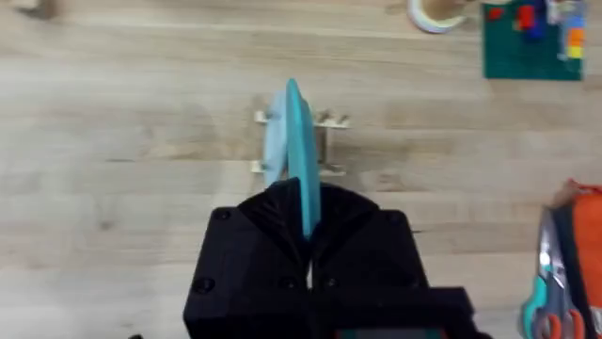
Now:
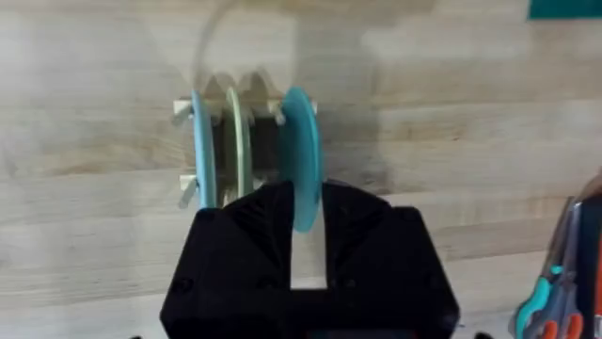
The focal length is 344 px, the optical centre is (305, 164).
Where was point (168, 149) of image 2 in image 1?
[247, 146]
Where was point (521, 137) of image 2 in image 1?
[495, 155]
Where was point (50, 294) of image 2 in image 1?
[143, 254]
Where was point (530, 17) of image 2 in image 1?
[486, 76]
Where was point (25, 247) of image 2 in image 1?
[136, 212]
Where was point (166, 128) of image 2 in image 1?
[248, 132]
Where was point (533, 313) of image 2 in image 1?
[536, 310]
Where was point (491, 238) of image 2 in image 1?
[486, 237]
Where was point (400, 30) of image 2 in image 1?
[400, 79]
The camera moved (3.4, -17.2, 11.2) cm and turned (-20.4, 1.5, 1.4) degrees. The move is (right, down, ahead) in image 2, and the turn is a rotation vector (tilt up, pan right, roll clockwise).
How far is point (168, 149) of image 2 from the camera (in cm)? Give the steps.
Same point in image 1: (247, 146)
Lens distortion: small
Corrected for the turn = (247, 146) rotated by (20.4, -1.5, -1.4) degrees = (230, 16)
Disparity in y = 16 - 149 = -133 px
Pixels from centre = 16 - 164 = -148 px
Depth = (focal length * move down - pixels from centre * move ahead) / disparity = (344 * (-17.2) - (-148) * 11.2) / (-133) = (-5916.8 - (-1657.6)) / (-133) = -4259.2 / (-133) = 32.0 cm
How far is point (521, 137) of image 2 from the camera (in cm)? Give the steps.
Same point in image 1: (495, 155)
Lens distortion: small
Corrected for the turn = (495, 155) rotated by (20.4, -1.5, -1.4) degrees = (496, 22)
Disparity in y = 22 - 137 = -115 px
Pixels from centre = 22 - 164 = -142 px
Depth = (focal length * move down - pixels from centre * move ahead) / disparity = (344 * (-17.2) - (-142) * 11.2) / (-115) = (-5916.8 - (-1590.4)) / (-115) = -4326.4 / (-115) = 37.6 cm
